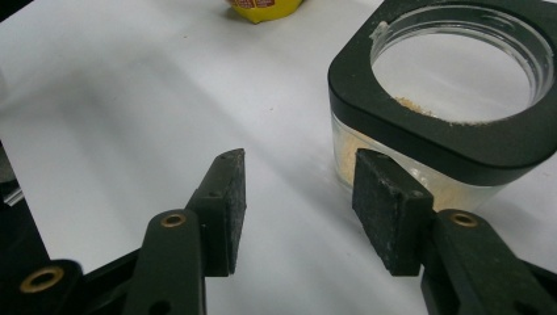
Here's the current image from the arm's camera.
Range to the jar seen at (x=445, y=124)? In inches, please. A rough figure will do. 3 in
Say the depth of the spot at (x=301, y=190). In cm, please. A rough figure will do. 18 cm
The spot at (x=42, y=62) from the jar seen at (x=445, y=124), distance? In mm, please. 389 mm
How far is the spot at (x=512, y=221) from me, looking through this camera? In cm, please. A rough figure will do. 14 cm
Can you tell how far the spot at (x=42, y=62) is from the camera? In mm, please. 308 mm
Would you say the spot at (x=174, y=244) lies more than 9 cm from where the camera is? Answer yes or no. no
